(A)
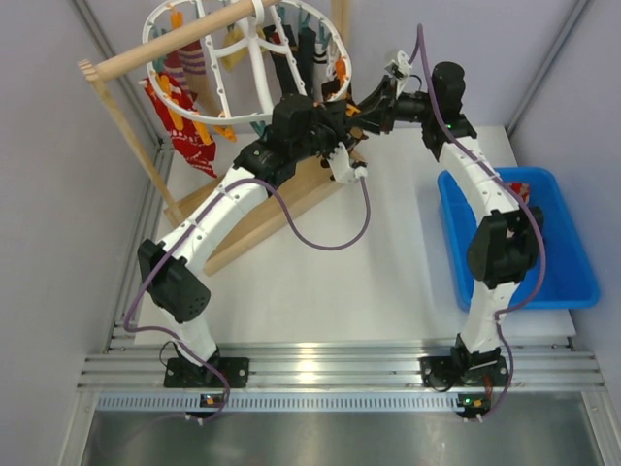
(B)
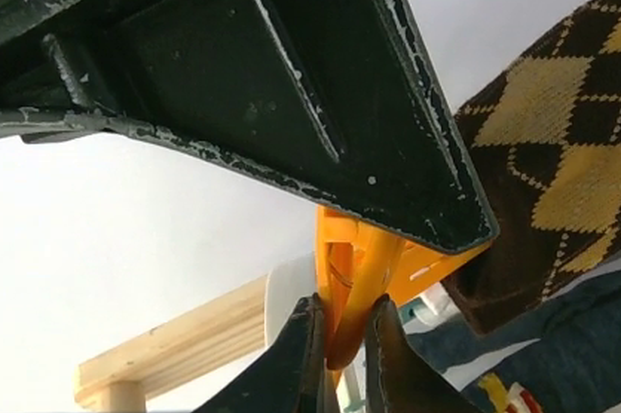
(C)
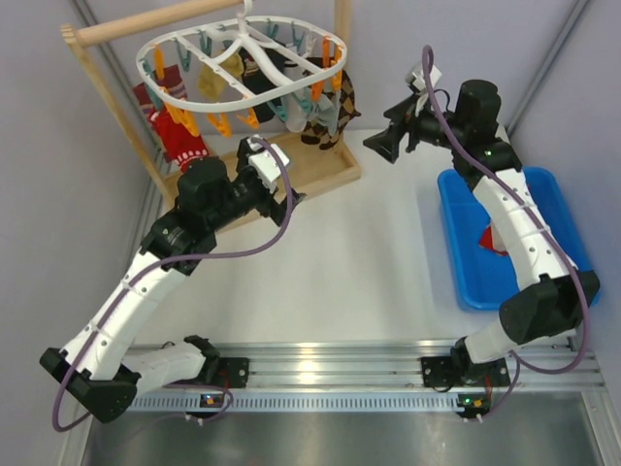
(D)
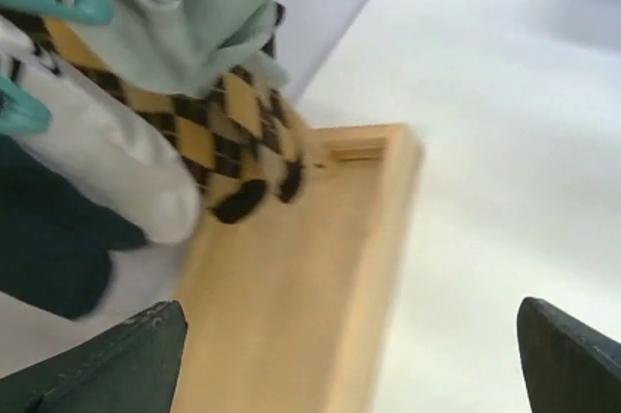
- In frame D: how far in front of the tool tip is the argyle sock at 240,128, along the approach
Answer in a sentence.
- Moving straight along its axis, the tool tip reaches the level of the argyle sock at 240,128 after 317 millimeters.
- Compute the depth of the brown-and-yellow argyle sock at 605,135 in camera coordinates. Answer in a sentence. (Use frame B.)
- The brown-and-yellow argyle sock at 605,135 is at a depth of 207 millimeters.
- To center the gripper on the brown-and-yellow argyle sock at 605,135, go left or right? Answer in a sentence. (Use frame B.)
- The brown-and-yellow argyle sock at 605,135 is positioned to the gripper's right.
